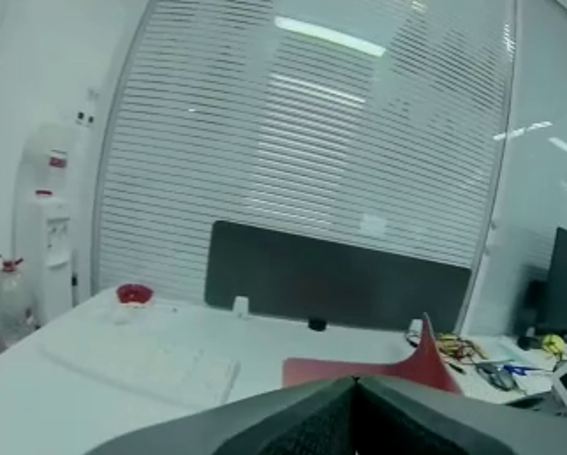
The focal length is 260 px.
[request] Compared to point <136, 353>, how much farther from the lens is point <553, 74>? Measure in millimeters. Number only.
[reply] 199
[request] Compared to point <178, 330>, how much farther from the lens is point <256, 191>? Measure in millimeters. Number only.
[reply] 140
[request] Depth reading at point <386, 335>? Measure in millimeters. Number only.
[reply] 708
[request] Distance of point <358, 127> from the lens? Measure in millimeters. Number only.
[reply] 710
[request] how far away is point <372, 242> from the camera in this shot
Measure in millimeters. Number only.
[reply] 736
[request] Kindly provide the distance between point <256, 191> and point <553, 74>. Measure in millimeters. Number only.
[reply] 1274
